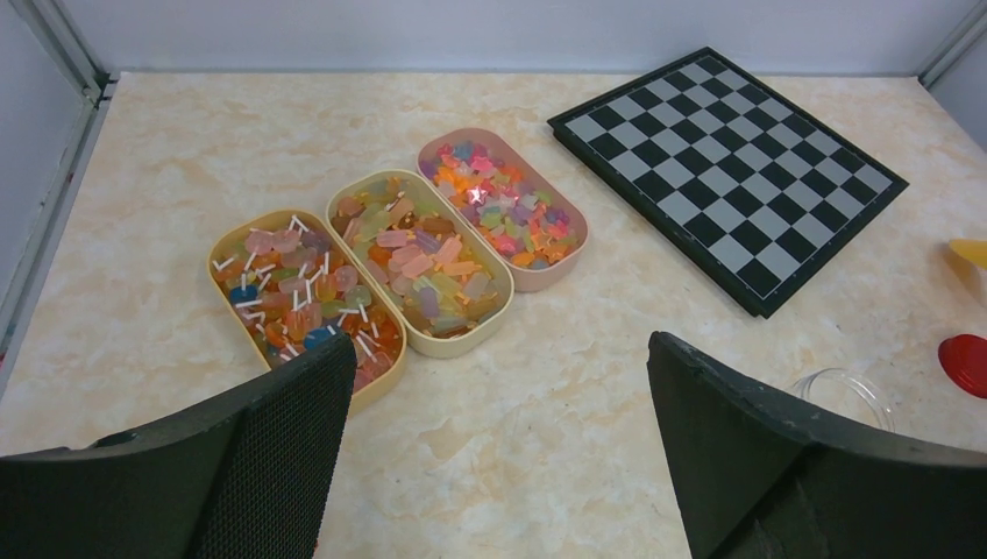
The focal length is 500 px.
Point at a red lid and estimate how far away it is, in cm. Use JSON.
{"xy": [964, 348], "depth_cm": 49.0}
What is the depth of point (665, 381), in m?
0.13
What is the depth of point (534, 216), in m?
0.49
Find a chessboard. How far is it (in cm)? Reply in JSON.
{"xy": [752, 185], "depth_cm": 56.6}
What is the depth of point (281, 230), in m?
0.44
